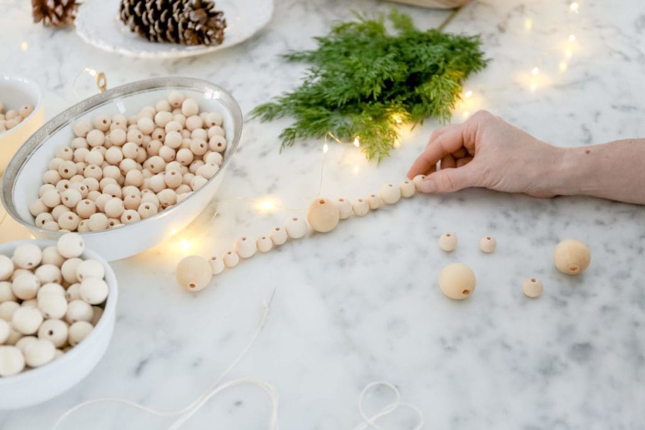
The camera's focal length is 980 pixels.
**Please identify which of the evergreen sprig at pixel 375,82 and the wooden bead at pixel 456,281 is nearest the camera.
Options: the wooden bead | the evergreen sprig**
the wooden bead

**The pale wood bead cluster at pixel 291,230 — depth?
Options: 102.9 cm | 178.8 cm**
102.9 cm

**How far is point 341,252 from where the picture was taken?
Options: 102.5 cm | 143.8 cm**
102.5 cm

**Roughly how far is point 16,135 from the wooden bead at pixel 456,281 in the actual scene?
Options: 92.1 cm | 49.7 cm**
49.7 cm

**Please tell me the depth of point 16,135 as seen from the camera.
Options: 106.2 cm | 162.9 cm**
106.2 cm

**From the camera, how far is point 450,275?
Options: 157.1 cm | 95.4 cm**
95.4 cm

